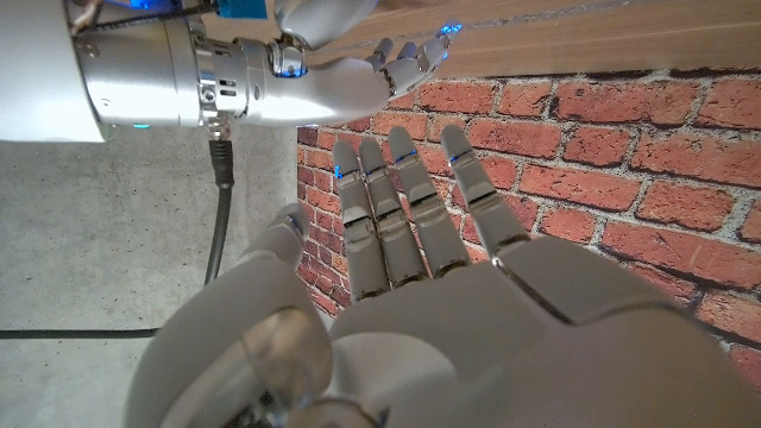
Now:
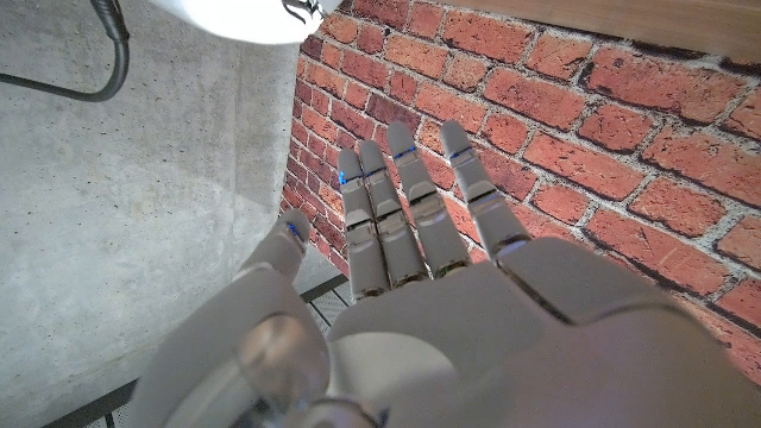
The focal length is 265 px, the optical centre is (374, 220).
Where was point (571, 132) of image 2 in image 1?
[557, 158]
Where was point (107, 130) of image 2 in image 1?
[133, 247]
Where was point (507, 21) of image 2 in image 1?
[472, 82]
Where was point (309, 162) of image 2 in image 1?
[319, 236]
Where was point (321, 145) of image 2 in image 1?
[328, 218]
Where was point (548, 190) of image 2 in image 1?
[553, 215]
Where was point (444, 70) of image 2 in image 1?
[427, 131]
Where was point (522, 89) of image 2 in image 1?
[501, 132]
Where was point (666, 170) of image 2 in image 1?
[659, 173]
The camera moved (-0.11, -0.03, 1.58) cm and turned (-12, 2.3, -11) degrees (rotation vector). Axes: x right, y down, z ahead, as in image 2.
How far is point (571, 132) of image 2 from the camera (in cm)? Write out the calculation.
Match in image 1: (557, 158)
Lens distortion: small
Without the rotation = (557, 158) rotated by (12, -2.3, 11) degrees = (566, 136)
Parallax in x = 566 - 571 = -5 px, too small to triangulate
Depth ≈ 47.7 cm
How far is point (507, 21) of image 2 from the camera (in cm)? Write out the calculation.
Match in image 1: (472, 82)
Lens distortion: small, but non-square pixels can throw off triangulation
Depth ≈ 50.6 cm
